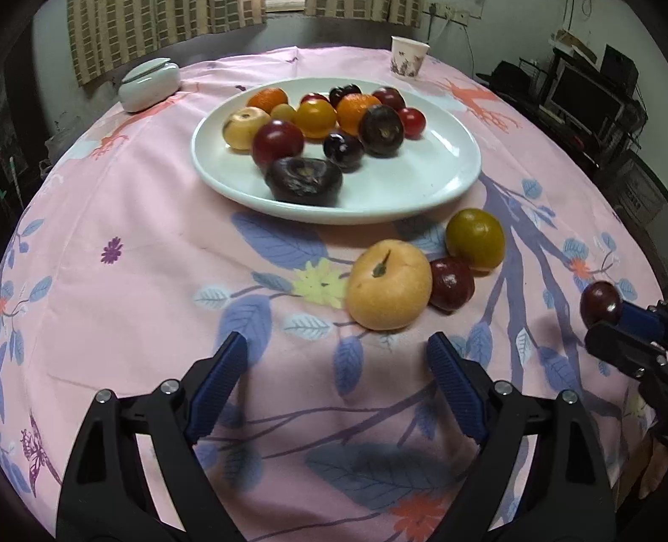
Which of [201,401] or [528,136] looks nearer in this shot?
[201,401]

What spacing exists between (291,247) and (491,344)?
5.25 inches

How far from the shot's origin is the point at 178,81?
34.8 cm

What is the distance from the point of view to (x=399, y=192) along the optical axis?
182 mm

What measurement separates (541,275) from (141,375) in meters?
0.275

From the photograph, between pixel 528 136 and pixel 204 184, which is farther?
pixel 528 136

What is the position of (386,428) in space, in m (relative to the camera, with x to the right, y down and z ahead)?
(0.024, 0.072, 0.102)

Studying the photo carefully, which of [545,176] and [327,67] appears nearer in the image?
[545,176]

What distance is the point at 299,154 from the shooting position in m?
0.177

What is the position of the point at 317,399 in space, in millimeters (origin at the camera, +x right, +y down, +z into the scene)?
(-8, 59, 109)

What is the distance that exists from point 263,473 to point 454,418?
0.093m

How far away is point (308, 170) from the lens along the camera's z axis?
0.153 metres

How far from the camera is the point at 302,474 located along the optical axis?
0.088 metres

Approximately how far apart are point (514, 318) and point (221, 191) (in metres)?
0.199

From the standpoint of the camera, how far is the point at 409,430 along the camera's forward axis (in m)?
0.101

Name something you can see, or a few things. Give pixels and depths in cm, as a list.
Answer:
- tabletop [145, 291]: 13.5 cm
- plate [442, 173]: 19.6 cm

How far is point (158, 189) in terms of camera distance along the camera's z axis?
188 millimetres

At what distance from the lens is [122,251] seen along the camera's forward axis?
15.1 centimetres
